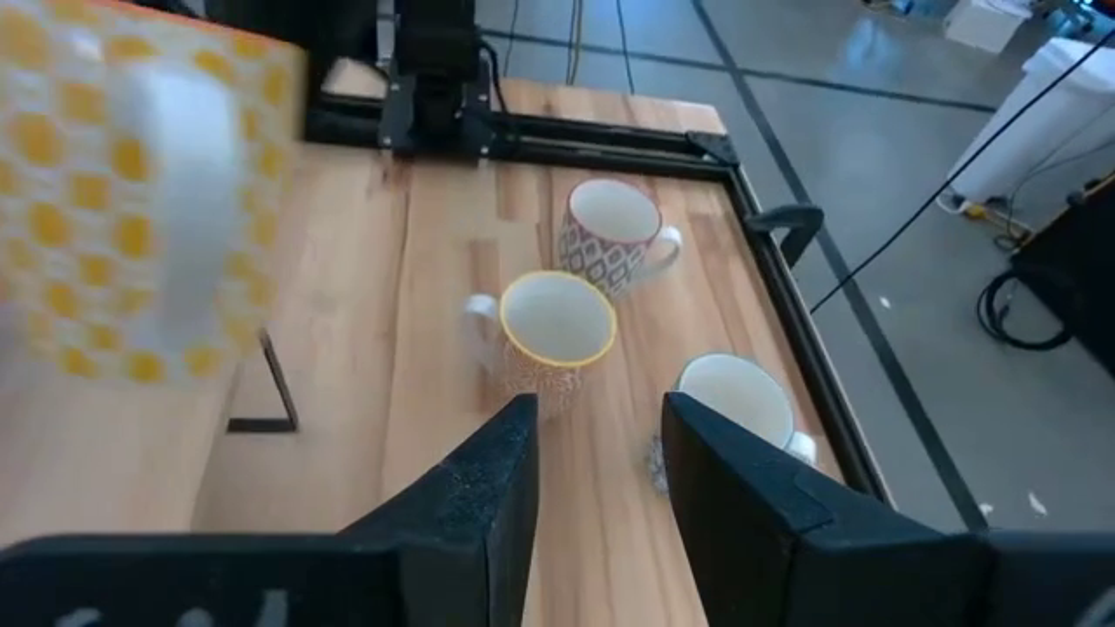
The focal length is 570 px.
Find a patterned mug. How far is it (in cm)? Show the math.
Pixel: (614, 220)
Endpoints: (570, 197), (651, 278)
Span in pixels = √((651 − 570)² + (278 − 197)²) = 115 px
True span ≈ 11.0 cm
Depth = focal length × true span ÷ span in pixels = 570 × 11.0 ÷ 115 = 54.5 cm
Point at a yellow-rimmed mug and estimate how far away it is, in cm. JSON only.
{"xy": [558, 323], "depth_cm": 43.4}
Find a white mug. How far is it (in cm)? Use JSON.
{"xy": [741, 401], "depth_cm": 40.8}
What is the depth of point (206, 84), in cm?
13.1
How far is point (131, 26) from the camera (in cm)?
12.3
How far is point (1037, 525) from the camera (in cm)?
156.7
